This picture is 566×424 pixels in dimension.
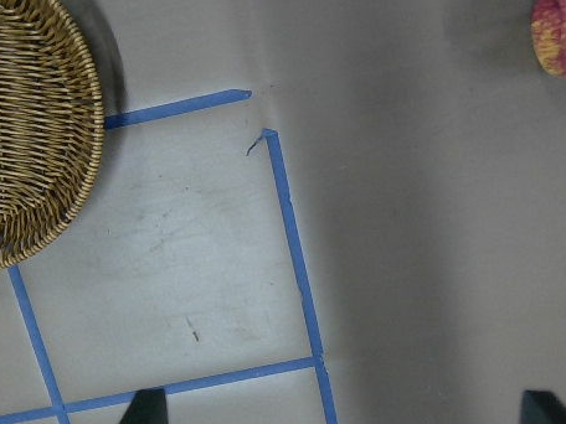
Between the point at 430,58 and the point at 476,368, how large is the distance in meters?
0.274

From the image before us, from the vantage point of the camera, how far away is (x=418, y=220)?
1.565 feet

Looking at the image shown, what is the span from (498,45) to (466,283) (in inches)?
7.69

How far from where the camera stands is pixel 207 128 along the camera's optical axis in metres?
0.457

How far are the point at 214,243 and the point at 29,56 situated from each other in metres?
0.201

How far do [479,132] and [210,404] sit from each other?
331 millimetres

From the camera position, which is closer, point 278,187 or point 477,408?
point 278,187

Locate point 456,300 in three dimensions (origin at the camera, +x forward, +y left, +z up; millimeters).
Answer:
(496, -149, -76)

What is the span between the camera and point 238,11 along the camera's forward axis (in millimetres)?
433

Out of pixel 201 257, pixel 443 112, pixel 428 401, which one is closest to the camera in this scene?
pixel 443 112

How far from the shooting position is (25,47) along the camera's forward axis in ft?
1.428

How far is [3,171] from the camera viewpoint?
0.458 metres

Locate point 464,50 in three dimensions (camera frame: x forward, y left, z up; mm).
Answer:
(441, -139, 124)

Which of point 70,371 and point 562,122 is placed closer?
point 562,122

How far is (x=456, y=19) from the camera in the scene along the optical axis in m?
0.435

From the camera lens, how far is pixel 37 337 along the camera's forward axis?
50.5 centimetres

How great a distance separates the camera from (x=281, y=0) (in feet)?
1.416

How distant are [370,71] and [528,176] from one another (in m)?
0.155

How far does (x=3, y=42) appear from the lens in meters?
0.433

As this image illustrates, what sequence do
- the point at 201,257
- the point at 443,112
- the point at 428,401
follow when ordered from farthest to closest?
the point at 428,401 → the point at 201,257 → the point at 443,112

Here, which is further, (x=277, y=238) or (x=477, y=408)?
(x=477, y=408)

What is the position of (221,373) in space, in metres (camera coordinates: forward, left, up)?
(0.514, 0.054, -0.144)

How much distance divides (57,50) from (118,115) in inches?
2.49
